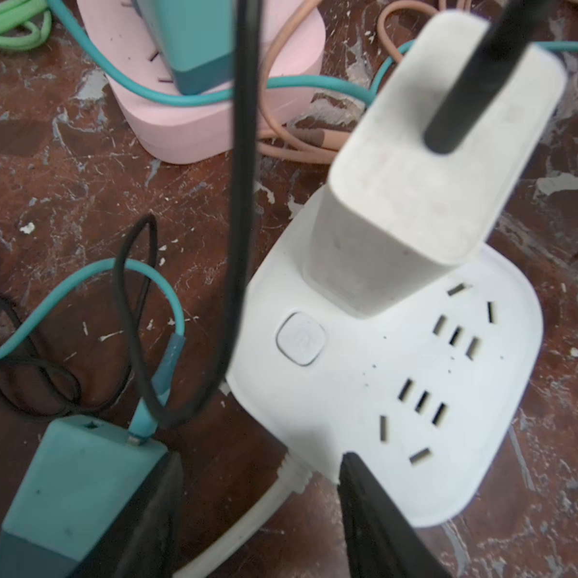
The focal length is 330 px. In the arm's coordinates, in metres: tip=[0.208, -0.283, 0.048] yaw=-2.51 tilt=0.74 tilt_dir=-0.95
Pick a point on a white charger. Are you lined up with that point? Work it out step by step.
White charger: pixel (426, 165)
Going straight down, the gripper lands at: (256, 448)
Error right in the picture ~ 0.032 m
Error up in the picture ~ 0.062 m
Picture right, in the arm's axes = (cos(yaw), sin(yaw)) = (cos(-2.51), sin(-2.51)) = (-0.807, -0.590)
Picture up, in the arm's axes = (-sin(yaw), cos(yaw)) = (0.590, -0.807)
Move = error right * picture right + error up * picture up = 0.032 * (-0.807, -0.590) + 0.062 * (0.590, -0.807) = (0.011, -0.069) m
Target = tip + move = (0.208, -0.283) + (0.011, -0.069) = (0.219, -0.352) m
Distance to move = sqrt(0.011**2 + (-0.069)**2) = 0.070 m
Lined up (within 0.02 m)? 0.070 >= 0.02, so no
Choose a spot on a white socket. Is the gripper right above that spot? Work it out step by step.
White socket: pixel (400, 400)
Going straight down, the gripper lands at: (256, 448)
Error right in the picture ~ 0.048 m
Error up in the picture ~ 0.020 m
Picture right, in the arm's axes = (cos(yaw), sin(yaw)) = (cos(-2.51), sin(-2.51)) = (-0.807, -0.590)
Picture up, in the arm's axes = (-sin(yaw), cos(yaw)) = (0.590, -0.807)
Move = error right * picture right + error up * picture up = 0.048 * (-0.807, -0.590) + 0.020 * (0.590, -0.807) = (-0.027, -0.044) m
Target = tip + move = (0.208, -0.283) + (-0.027, -0.044) = (0.181, -0.327) m
Distance to move = sqrt((-0.027)**2 + (-0.044)**2) = 0.052 m
Lined up (within 0.02 m)? 0.052 >= 0.02, so no
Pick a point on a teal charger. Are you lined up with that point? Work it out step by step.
Teal charger: pixel (80, 490)
Going straight down, the gripper lands at: (256, 448)
Error right in the picture ~ -0.058 m
Error up in the picture ~ -0.007 m
Picture right, in the arm's axes = (cos(yaw), sin(yaw)) = (cos(-2.51), sin(-2.51)) = (-0.807, -0.590)
Picture up, in the arm's axes = (-sin(yaw), cos(yaw)) = (0.590, -0.807)
Move = error right * picture right + error up * picture up = -0.058 * (-0.807, -0.590) + (-0.007) * (0.590, -0.807) = (0.043, 0.040) m
Target = tip + move = (0.208, -0.283) + (0.043, 0.040) = (0.251, -0.243) m
Distance to move = sqrt(0.043**2 + 0.040**2) = 0.059 m
Lined up (within 0.02 m)? 0.059 >= 0.02, so no
